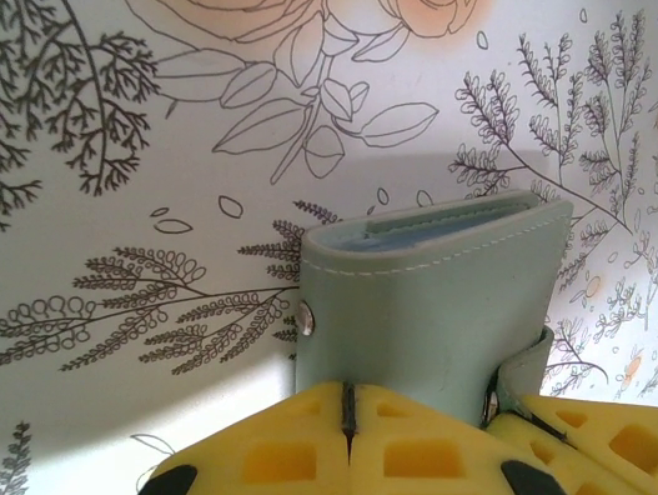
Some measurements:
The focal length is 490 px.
pixel (470, 114) further from lens than pixel (8, 46)
[A] No
[B] Yes
[B] Yes
please estimate depth for pixel (220, 199)
[A] 8.4 centimeters
[B] 51.6 centimeters
[C] 28.1 centimeters
[D] 15.4 centimeters
[A] 8.4 centimeters
Which object has the greater depth, pixel (14, 223) or pixel (428, 259)?
[A] pixel (428, 259)
[B] pixel (14, 223)
[A] pixel (428, 259)
Quick one: depth of pixel (81, 330)?
[A] 11.4 centimeters
[B] 5.5 centimeters
[C] 7.9 centimeters
[D] 3.8 centimeters
[C] 7.9 centimeters
What's the distance to pixel (410, 195) from the camera position?
[A] 10.9 centimeters
[B] 2.3 centimeters
[C] 5.0 centimeters
[D] 1.0 centimeters
[A] 10.9 centimeters
